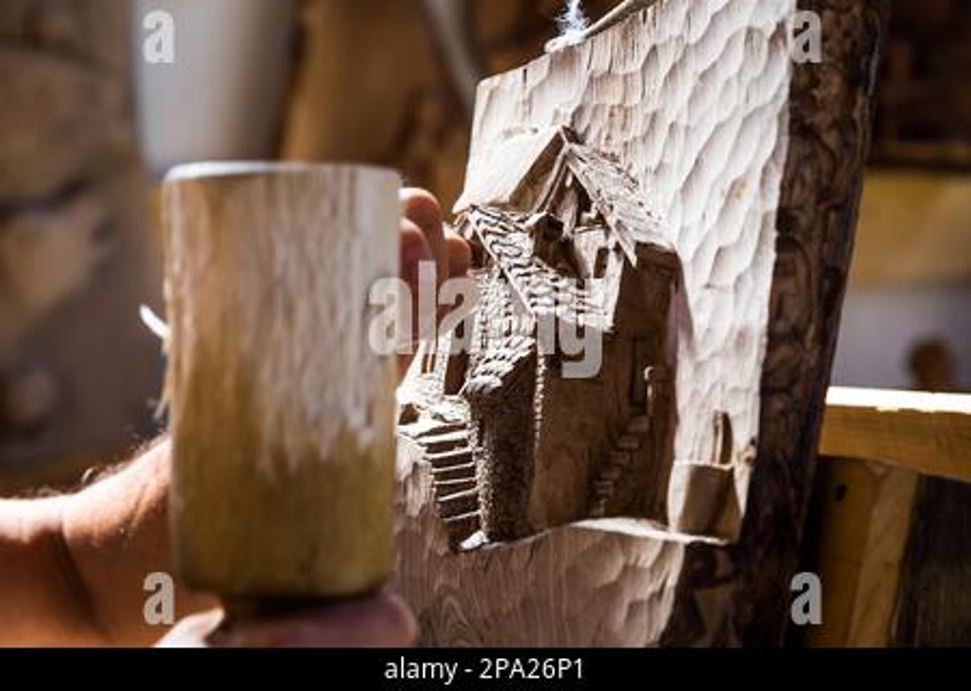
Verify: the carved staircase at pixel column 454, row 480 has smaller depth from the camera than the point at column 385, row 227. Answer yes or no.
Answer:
no
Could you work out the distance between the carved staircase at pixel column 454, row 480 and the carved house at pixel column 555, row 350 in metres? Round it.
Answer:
0.10m
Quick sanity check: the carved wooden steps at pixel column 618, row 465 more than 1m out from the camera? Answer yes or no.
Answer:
no
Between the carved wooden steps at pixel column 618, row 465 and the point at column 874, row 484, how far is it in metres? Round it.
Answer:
0.13m
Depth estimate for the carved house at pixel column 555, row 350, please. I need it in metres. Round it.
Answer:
0.81m
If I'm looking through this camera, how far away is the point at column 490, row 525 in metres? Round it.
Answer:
0.84m
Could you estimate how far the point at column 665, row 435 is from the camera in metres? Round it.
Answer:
0.78m
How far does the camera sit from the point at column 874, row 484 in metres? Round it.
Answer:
0.81m
